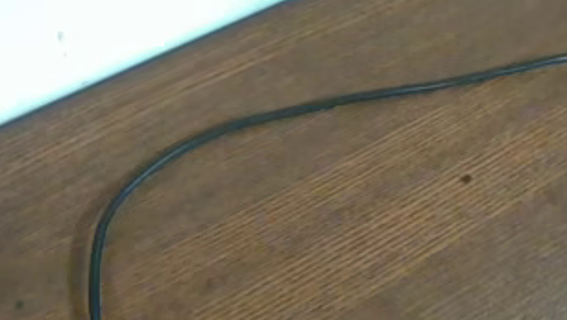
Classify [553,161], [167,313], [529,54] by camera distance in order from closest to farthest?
[167,313] < [553,161] < [529,54]

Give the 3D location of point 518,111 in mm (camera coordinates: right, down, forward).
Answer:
(115, -24, 286)

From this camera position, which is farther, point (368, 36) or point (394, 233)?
point (368, 36)

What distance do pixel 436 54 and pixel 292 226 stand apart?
11.5 centimetres

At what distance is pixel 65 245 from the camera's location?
0.851 ft

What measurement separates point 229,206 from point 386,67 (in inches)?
4.05

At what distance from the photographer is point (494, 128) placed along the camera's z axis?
0.282 m

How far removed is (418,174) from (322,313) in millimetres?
77

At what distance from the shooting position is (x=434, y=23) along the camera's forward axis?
1.002ft

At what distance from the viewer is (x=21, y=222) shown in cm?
26.3

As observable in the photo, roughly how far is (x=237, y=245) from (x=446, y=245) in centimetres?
9.1

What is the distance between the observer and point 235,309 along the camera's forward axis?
0.248 metres

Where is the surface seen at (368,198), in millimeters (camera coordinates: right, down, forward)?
(39, 18, 268)

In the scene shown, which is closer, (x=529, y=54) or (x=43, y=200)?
(x=43, y=200)

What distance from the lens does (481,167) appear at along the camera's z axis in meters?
0.274

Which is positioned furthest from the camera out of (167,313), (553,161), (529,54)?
(529,54)

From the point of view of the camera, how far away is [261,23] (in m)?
0.303

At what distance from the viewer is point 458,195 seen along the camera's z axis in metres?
0.268

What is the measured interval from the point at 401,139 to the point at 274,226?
0.073m

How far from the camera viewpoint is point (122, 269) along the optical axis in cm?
25.5

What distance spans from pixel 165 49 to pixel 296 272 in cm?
12.8

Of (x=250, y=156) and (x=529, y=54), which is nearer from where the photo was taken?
(x=250, y=156)

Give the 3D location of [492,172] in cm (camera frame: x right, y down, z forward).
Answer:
(9.8, 0.6, 27.3)
